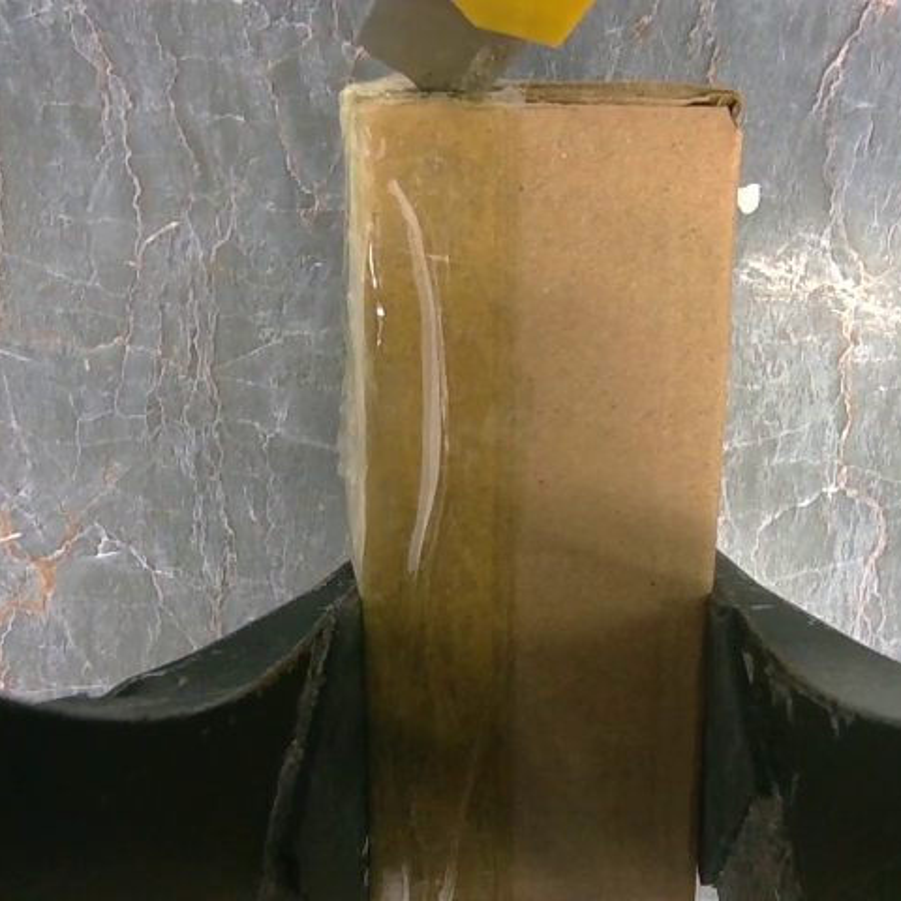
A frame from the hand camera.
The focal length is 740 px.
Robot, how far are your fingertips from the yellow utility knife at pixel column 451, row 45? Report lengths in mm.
Measured at the fingertips, my distance to the yellow utility knife at pixel column 451, row 45 is 91mm.
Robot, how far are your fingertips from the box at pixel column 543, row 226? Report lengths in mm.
Measured at the fingertips, my distance to the box at pixel column 543, row 226 is 72mm.
